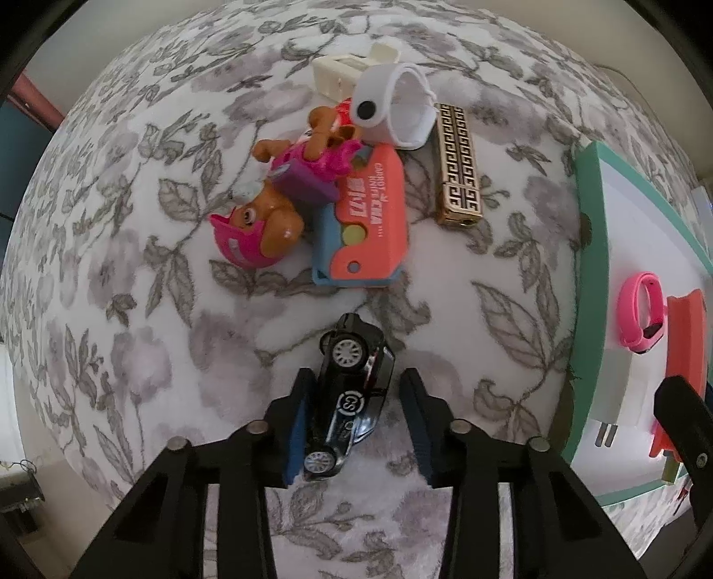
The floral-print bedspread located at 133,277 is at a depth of 5.5 inches.
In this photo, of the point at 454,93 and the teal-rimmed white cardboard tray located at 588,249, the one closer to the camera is the teal-rimmed white cardboard tray located at 588,249.
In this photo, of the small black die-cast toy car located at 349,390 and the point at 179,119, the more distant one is the point at 179,119.
